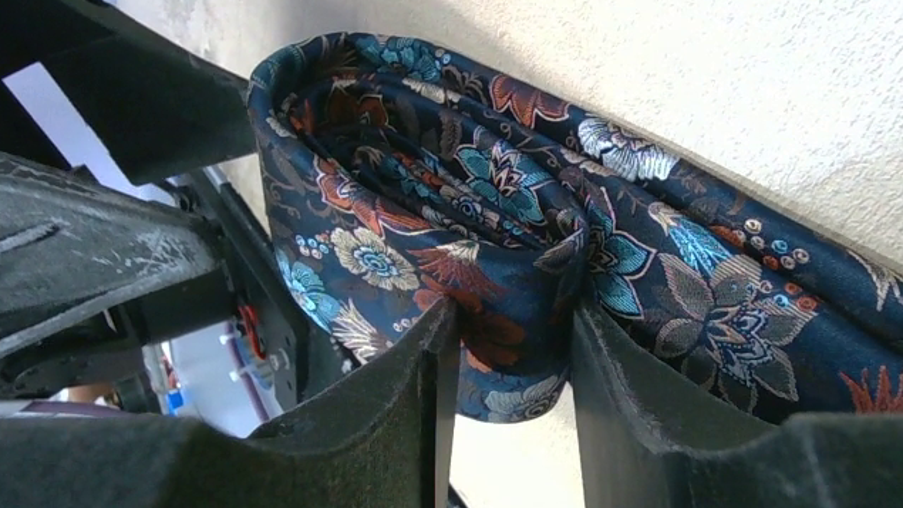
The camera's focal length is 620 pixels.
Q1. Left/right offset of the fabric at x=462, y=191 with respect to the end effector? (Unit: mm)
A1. 14 millimetres left

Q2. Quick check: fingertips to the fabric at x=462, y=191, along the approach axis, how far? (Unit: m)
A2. 0.028 metres

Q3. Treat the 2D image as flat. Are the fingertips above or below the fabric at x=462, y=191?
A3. below

